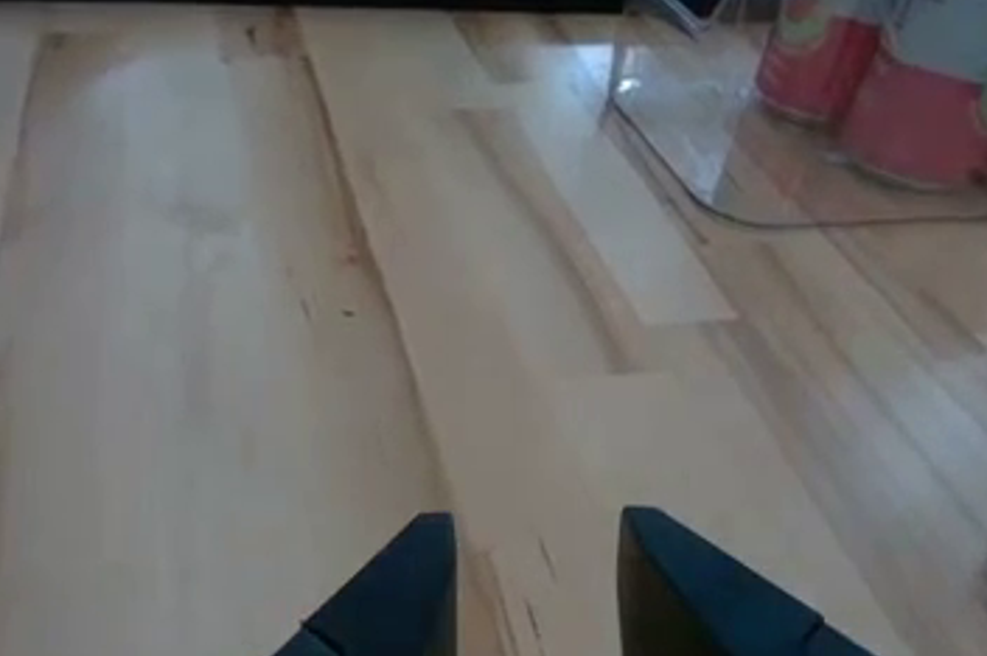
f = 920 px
Query: how do i move the hand so it points straight at the red soda can at (822, 9), left/right and up/down
Roughly is fine.
Result: right 182 mm and up 75 mm
Query: How far in the gripper's pointing direction does the red soda can at (822, 9) lie beyond the fingertips? Roughly is fine.
Result: 390 mm
